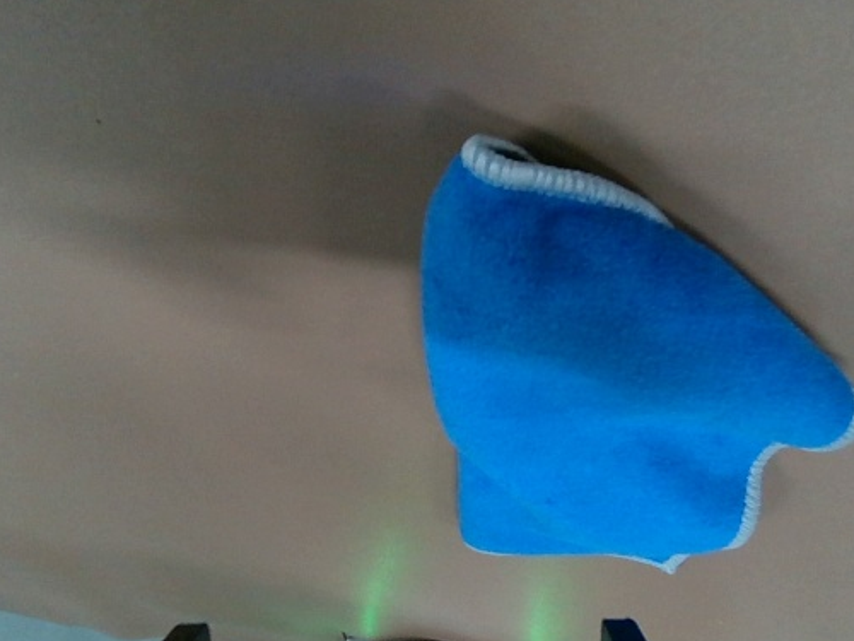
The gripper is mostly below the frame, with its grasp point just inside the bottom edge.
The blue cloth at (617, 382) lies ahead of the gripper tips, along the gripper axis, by 2.1 cm.
